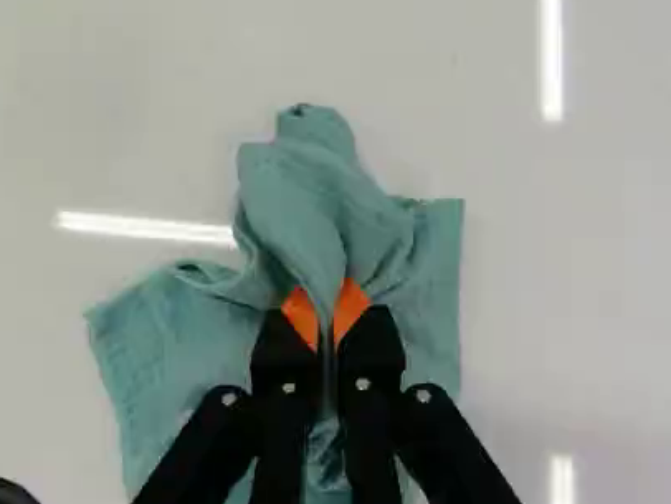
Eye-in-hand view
Q: So how far away from us is the green towel located at (x=308, y=187) in this picture?
A: about 19.3 cm
Q: Range to point (x=33, y=404)?
A: about 20.5 cm
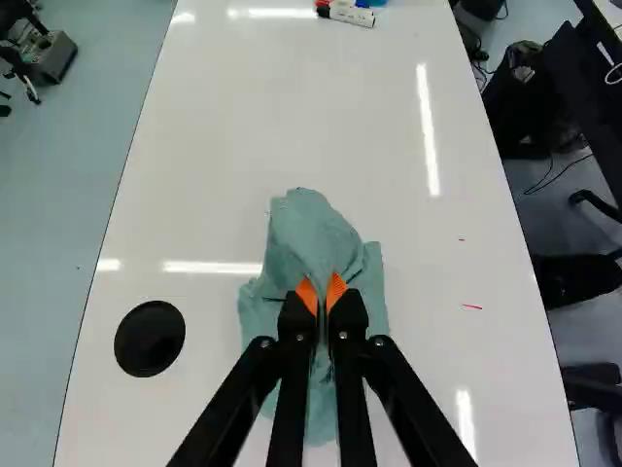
Q: So how far away from us is the tabletop located at (x=224, y=116) in this picture?
A: about 39.2 cm
Q: Range to point (x=467, y=130)?
A: about 38.1 cm
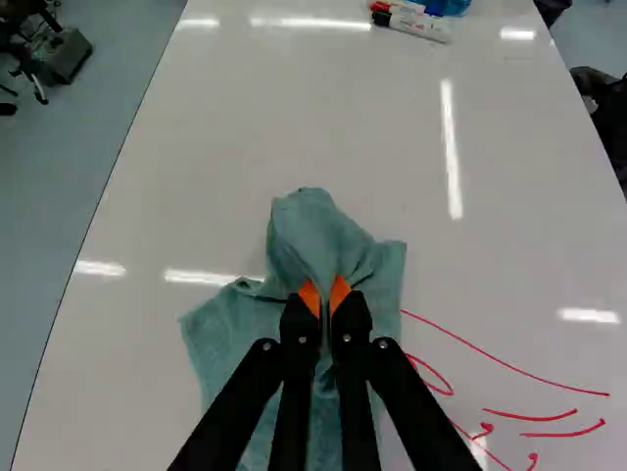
Q: So how far away from us is the green towel located at (x=230, y=335) in this picture?
A: about 19.7 cm
Q: Range to the markers located at (x=418, y=26)?
A: about 33.9 cm
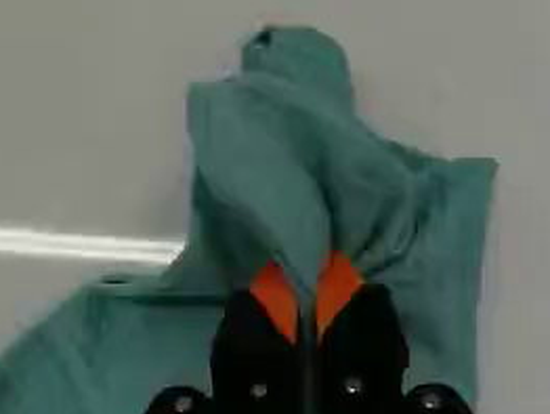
Q: So how far away from us is the towel located at (x=305, y=167) in this picture?
A: about 19.2 cm
Q: Range to point (x=17, y=53)?
A: about 25.1 cm
